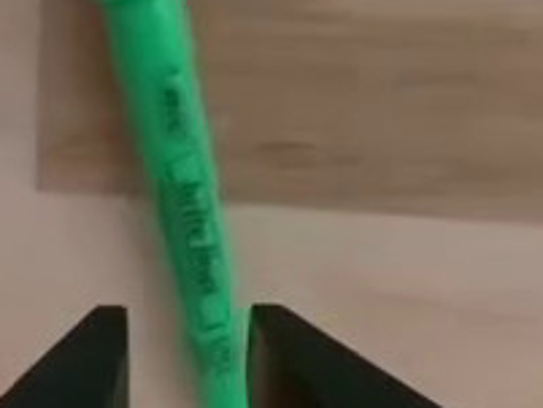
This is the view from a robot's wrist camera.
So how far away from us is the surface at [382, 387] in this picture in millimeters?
About 84 millimeters.
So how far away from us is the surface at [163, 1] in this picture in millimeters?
About 110 millimeters.
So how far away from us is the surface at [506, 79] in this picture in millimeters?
About 133 millimeters.
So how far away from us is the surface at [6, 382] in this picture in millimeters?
About 141 millimeters.
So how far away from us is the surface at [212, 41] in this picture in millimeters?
About 123 millimeters.
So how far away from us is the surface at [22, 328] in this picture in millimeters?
About 137 millimeters.
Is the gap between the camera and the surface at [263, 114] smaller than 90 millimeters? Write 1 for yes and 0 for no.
0
